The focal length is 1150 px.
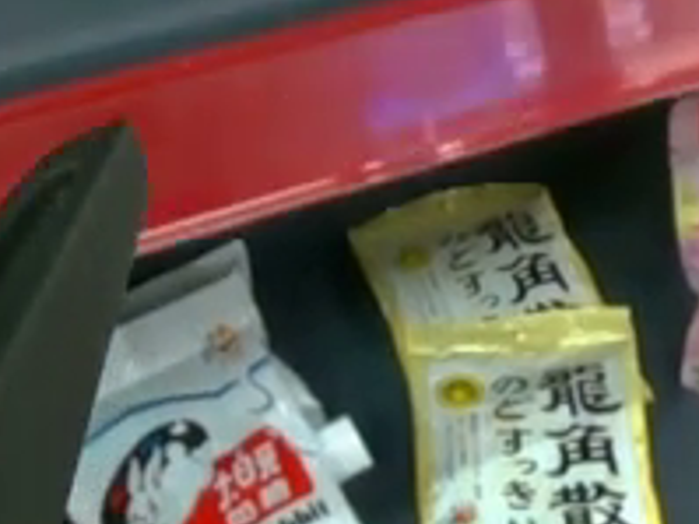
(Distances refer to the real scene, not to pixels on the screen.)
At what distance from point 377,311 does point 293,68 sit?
45.3 cm

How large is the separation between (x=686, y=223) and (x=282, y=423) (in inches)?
9.15

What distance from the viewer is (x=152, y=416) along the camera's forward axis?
61.9cm

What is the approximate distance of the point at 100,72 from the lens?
257 mm

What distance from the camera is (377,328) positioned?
698 mm

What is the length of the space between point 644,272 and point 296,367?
8.69 inches

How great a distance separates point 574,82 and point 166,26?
9.6 cm

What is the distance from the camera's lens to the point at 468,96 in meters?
0.27

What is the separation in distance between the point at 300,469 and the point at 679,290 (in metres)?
0.26

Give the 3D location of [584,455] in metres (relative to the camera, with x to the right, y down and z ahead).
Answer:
(0.126, 0.103, 0.607)

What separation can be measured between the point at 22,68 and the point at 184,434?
38.1cm

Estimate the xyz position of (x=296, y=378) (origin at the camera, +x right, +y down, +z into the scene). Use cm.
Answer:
(-2.8, 6.7, 67.7)

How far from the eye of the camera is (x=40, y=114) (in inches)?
9.98

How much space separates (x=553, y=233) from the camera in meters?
0.72

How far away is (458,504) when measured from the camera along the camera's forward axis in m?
0.60

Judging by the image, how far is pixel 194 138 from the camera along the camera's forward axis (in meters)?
0.26

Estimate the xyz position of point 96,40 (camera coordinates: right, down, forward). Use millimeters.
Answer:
(-54, -48, 258)

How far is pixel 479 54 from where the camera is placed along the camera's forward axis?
0.27 metres
